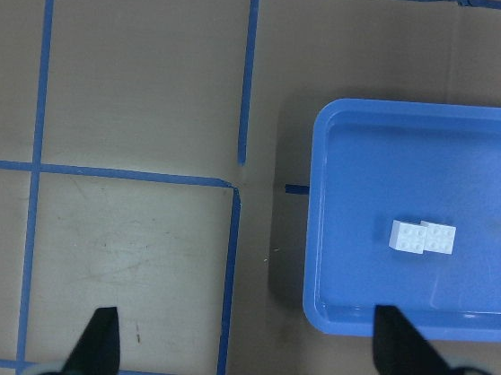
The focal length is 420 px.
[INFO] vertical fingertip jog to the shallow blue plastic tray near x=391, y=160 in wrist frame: 0.8 inches up.
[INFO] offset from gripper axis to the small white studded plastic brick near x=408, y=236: 8.1 inches to the right; 2.5 inches down.
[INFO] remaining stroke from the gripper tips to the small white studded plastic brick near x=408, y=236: 12.4 inches.
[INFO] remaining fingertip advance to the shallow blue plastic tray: 13.4 inches.
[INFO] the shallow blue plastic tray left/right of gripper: Right.
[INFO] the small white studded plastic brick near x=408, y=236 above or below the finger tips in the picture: Above.
